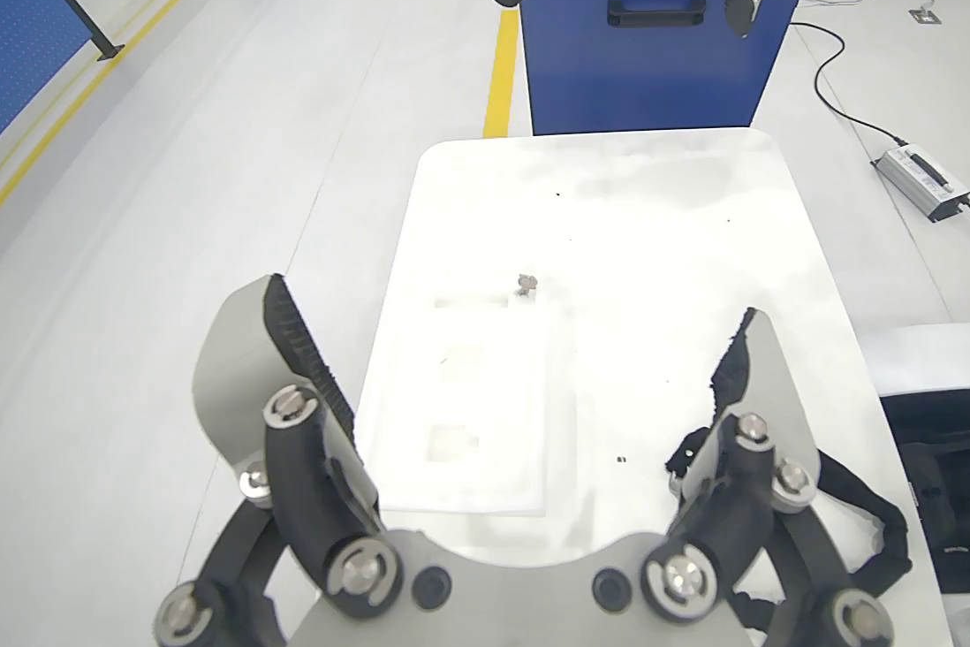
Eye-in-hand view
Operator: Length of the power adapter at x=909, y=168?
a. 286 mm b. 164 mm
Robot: a
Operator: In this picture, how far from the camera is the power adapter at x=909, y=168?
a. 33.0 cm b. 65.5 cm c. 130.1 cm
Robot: c
